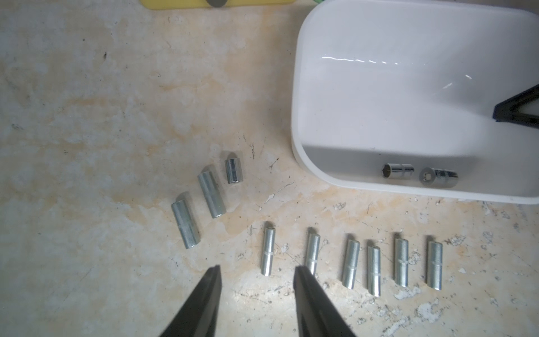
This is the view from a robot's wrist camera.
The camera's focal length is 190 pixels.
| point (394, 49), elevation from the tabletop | 0.02 metres |
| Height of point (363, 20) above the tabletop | 0.05 metres |
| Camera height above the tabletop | 0.22 metres |
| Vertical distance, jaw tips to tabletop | 0.12 metres |
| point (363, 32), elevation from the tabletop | 0.03 metres |
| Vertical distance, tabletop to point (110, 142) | 0.00 metres |
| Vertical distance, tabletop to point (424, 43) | 0.03 metres |
